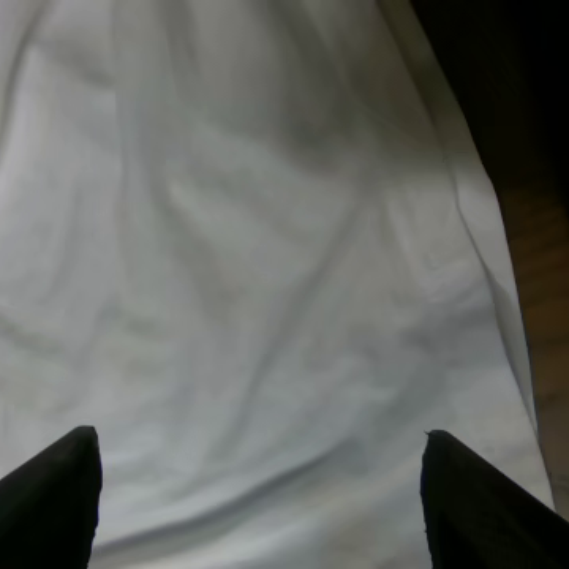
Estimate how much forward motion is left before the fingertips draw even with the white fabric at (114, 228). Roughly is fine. 0.12 meters
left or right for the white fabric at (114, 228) left
